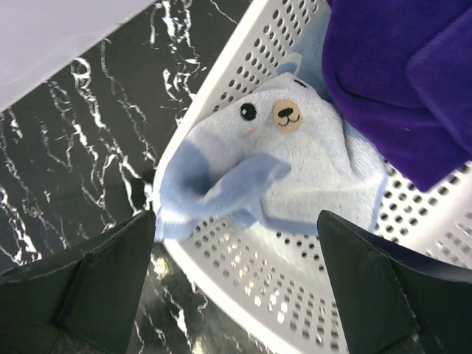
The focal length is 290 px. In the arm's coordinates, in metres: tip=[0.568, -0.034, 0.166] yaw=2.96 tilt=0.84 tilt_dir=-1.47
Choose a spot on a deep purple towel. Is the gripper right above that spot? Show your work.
Deep purple towel: at (397, 55)
Where the gripper would land: (277, 190)
Offset right in the picture ≈ 0.088 m
Offset up in the picture ≈ 0.100 m
Picture right, in the arm's axes = (cos(yaw), sin(yaw)) = (cos(2.96), sin(2.96)) = (-0.984, 0.181)
Picture up, in the arm's axes = (-sin(yaw), cos(yaw)) = (-0.181, -0.984)
Move = offset right · picture right + offset up · picture up = 0.088 · (-0.984, 0.181) + 0.100 · (-0.181, -0.984) = (-0.105, -0.082) m
New position = tip + move = (0.568, -0.034) + (-0.105, -0.082) = (0.463, -0.116) m
Distance to move = √((-0.105)² + (-0.082)²) = 0.133 m
Lined up (within 0.02 m)? 0.133 ≥ 0.02, so no
